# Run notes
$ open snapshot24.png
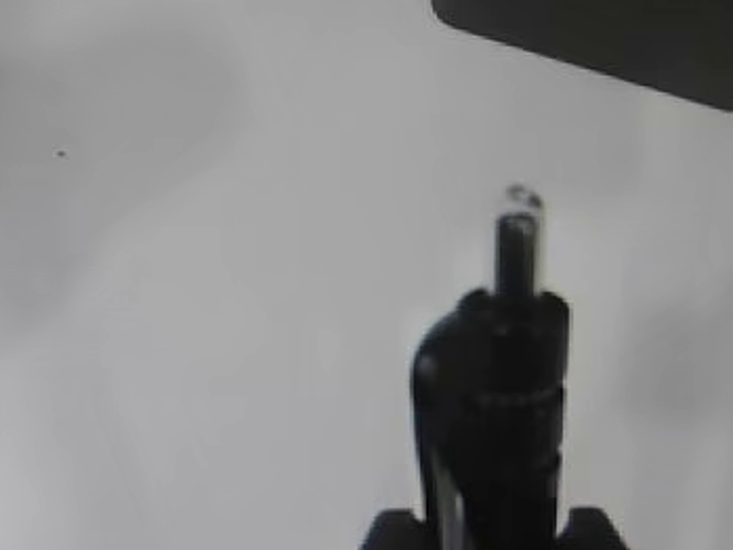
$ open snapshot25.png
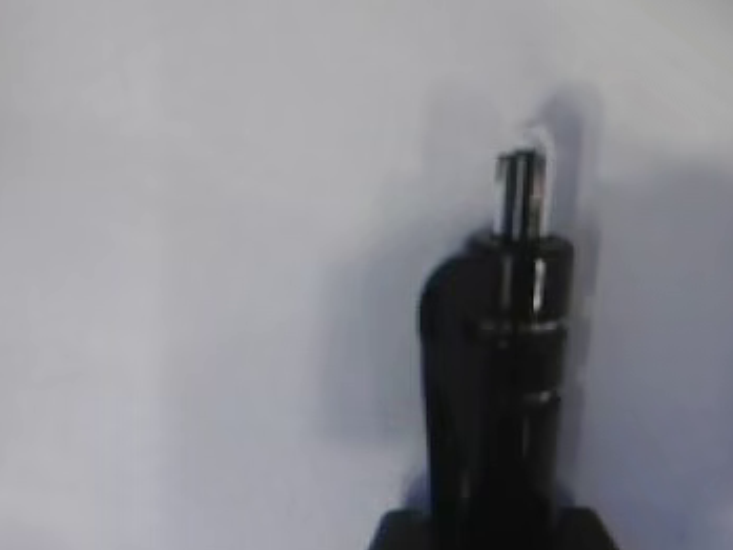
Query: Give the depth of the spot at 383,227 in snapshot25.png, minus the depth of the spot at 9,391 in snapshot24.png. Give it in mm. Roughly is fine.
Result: -109 millimetres
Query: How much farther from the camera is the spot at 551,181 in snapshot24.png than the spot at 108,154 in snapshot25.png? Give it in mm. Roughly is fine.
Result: 106 millimetres
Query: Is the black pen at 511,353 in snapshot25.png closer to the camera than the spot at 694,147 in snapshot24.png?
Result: yes
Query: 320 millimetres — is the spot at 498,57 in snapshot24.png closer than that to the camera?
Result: yes
